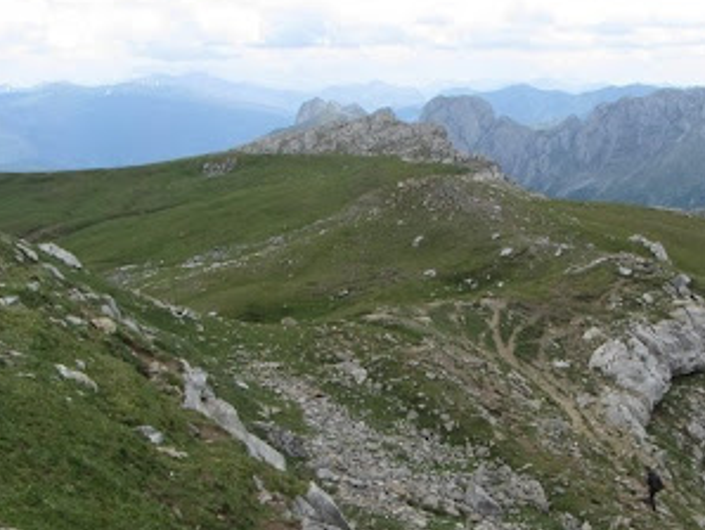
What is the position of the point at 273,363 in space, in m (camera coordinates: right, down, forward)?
(-4.36, 5.59, 49.78)

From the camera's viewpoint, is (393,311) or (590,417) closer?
(590,417)

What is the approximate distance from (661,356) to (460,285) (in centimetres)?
1831

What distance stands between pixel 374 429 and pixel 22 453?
21.5 m

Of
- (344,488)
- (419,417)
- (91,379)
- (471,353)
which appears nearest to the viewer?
(91,379)

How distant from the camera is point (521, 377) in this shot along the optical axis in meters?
50.8

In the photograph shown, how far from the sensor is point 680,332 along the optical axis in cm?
5867

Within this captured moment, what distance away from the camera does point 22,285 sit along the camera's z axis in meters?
36.0

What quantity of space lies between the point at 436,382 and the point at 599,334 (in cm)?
1708

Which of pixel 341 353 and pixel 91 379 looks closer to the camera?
pixel 91 379

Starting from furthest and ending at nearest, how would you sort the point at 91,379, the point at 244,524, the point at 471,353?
the point at 471,353, the point at 91,379, the point at 244,524

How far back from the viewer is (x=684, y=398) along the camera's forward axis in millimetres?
54874

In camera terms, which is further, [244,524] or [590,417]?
[590,417]

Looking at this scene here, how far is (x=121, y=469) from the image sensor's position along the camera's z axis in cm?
2426

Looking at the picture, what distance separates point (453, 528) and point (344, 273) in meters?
46.9

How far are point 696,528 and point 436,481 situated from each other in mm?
13042

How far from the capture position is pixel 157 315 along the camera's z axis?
2102 inches

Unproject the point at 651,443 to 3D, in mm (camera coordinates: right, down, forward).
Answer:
(16876, 10038, 47256)

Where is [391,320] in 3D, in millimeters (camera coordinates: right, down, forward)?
(2583, 3641, 56499)

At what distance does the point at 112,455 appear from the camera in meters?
24.7

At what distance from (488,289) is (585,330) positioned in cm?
1078

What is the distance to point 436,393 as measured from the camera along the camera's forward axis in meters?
44.0

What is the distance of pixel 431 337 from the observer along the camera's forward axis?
175ft
